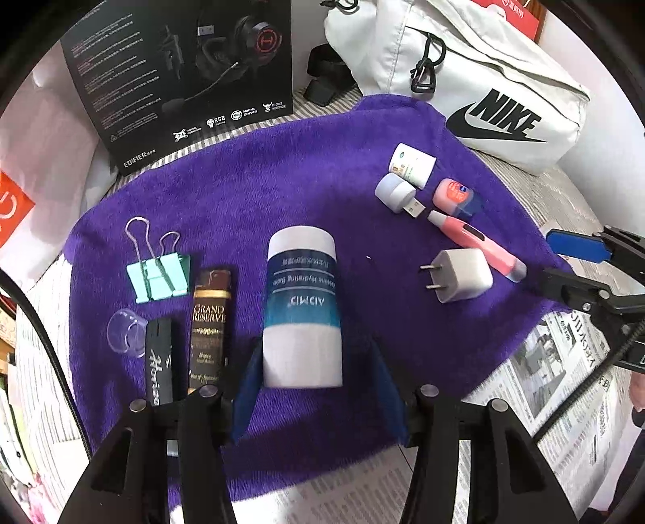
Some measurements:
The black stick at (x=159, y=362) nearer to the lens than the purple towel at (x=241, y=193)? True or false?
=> True
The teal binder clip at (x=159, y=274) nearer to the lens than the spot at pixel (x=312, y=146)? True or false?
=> True
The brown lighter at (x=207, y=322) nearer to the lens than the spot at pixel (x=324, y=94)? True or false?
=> True
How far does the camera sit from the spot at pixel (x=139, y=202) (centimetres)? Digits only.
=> 14.7
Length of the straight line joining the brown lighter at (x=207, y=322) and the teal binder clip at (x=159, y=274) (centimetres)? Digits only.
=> 4.6
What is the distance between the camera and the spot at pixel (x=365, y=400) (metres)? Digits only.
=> 0.117
